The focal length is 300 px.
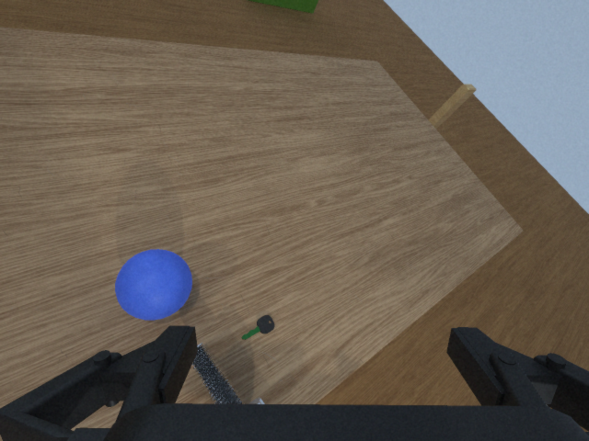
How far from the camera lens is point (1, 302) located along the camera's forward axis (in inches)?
10.12

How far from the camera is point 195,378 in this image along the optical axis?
11.24 inches

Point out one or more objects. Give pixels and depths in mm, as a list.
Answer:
- ball (154, 284): 254 mm
- key (261, 327): 334 mm

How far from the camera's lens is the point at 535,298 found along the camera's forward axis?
2.08m

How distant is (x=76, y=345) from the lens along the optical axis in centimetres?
26.3

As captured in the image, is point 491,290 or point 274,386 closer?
point 274,386

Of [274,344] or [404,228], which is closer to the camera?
[274,344]

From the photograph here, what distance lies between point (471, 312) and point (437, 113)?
1165mm

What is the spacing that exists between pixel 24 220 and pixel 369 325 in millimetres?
410

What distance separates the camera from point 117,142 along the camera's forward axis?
0.39 meters

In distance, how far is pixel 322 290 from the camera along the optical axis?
0.40m

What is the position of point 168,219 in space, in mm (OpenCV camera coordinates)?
(-153, -2, 359)

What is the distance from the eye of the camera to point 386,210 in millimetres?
536

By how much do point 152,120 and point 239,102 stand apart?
0.532 feet

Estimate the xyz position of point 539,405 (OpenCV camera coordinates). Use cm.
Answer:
(6.2, 4.7, 7.5)

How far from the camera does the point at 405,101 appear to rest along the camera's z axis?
0.82 m

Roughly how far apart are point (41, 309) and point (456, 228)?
65.2 centimetres

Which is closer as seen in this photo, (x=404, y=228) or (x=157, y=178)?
(x=157, y=178)
